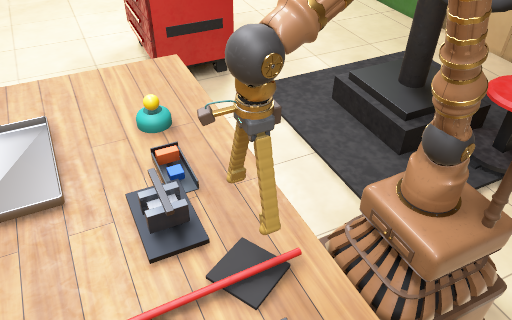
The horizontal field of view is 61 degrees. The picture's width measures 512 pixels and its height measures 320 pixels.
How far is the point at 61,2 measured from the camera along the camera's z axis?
480.7 centimetres

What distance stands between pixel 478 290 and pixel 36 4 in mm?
5009

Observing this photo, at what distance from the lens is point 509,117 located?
8.332 feet

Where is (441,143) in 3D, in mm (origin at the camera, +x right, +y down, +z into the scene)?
(539, -48, 1264)

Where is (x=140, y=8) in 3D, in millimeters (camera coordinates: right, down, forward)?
(-844, -1107, 3176)

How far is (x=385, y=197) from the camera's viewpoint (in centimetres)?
145.5

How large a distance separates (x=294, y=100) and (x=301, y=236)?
2.166 meters

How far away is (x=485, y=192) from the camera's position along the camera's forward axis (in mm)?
2520

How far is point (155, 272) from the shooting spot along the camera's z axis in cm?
106.3

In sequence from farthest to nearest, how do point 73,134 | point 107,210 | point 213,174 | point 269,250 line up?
point 73,134
point 213,174
point 107,210
point 269,250

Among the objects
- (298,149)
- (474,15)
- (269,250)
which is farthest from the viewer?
(298,149)

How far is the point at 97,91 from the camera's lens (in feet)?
5.660

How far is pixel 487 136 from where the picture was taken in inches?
109.48

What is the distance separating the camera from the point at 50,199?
1206 millimetres

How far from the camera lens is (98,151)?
4.687 ft

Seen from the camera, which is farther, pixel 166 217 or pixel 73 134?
pixel 73 134

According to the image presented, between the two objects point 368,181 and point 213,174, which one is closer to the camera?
point 213,174

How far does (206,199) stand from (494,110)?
2.704 m

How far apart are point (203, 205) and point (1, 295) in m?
0.532

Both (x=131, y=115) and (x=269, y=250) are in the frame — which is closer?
(x=269, y=250)

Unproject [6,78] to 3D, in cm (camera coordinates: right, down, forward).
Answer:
(-199.3, -65.1, 347.3)

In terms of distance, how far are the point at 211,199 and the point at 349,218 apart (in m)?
1.270

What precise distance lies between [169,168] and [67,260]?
38.5 cm
